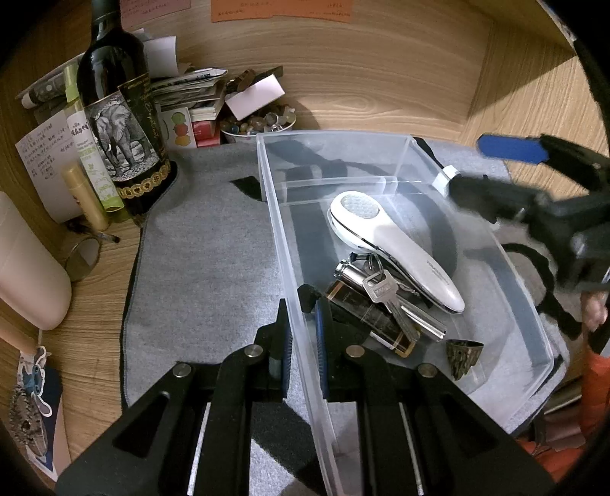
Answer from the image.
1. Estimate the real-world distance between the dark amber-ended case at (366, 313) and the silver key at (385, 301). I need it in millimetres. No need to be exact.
16 mm
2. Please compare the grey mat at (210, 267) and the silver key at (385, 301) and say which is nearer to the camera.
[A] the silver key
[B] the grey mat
[A] the silver key
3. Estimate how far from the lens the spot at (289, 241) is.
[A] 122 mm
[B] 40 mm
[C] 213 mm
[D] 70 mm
[C] 213 mm
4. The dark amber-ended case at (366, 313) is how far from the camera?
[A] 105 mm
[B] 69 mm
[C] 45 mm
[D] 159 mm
[D] 159 mm
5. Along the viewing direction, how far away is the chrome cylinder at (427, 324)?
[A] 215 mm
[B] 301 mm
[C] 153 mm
[C] 153 mm
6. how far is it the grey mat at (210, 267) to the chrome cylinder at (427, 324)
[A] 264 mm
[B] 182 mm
[B] 182 mm
